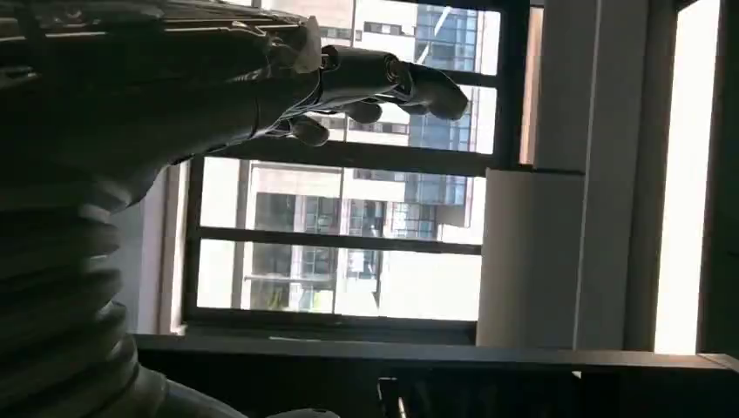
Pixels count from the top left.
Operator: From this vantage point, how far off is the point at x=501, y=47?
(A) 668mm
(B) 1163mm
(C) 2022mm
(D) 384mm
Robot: C
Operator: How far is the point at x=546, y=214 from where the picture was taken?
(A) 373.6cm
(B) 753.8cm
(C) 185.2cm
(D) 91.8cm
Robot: C
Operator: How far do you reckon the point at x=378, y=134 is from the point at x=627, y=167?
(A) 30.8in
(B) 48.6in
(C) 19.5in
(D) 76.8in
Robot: B
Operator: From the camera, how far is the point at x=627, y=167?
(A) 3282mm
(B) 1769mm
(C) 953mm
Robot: B
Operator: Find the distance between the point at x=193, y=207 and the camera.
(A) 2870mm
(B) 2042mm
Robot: B
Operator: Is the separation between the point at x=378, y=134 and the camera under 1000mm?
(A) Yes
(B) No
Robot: B
